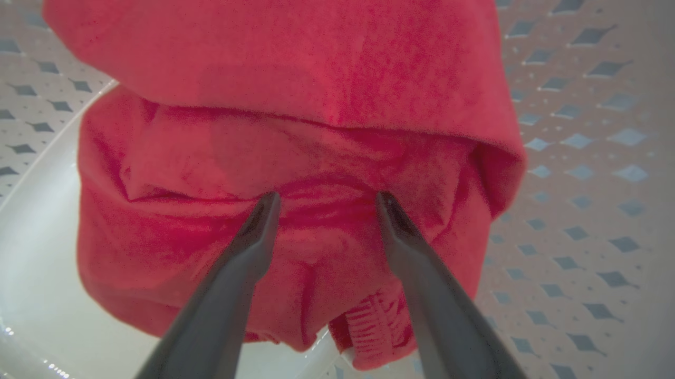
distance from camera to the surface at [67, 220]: 131 millimeters.
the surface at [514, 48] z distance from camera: 87 millimeters.
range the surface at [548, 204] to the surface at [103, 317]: 237 millimeters.
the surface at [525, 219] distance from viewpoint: 110 millimeters.
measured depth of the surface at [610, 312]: 77 millimeters.
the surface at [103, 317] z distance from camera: 142 millimeters.
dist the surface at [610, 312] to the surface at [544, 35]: 92 millimeters.
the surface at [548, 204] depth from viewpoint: 103 millimeters.
